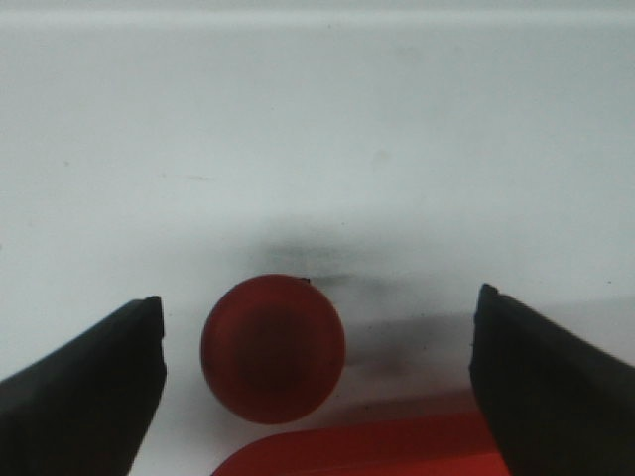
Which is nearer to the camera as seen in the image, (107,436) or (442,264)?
(107,436)

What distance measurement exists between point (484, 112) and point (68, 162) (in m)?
0.189

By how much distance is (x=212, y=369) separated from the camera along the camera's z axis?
0.423 ft

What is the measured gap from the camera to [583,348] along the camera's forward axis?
3.19 inches

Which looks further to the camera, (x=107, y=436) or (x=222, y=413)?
(x=222, y=413)

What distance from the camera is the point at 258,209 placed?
21.4 centimetres

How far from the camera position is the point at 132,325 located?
0.093 m

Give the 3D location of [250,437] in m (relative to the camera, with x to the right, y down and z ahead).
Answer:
(-0.027, 0.089, 0.196)

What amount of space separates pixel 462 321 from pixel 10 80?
8.81 inches

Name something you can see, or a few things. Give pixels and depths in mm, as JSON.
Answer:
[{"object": "dark red cap", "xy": [273, 347], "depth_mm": 131}]

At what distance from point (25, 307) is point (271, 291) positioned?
12.5 cm

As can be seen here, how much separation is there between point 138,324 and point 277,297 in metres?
0.046

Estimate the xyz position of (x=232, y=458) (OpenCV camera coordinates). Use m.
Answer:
(-0.029, 0.083, 0.167)

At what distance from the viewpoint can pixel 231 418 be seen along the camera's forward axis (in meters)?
0.197

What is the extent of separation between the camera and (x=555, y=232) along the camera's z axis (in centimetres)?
22.4

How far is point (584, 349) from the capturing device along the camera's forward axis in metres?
0.081

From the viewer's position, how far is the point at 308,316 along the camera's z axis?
0.437ft
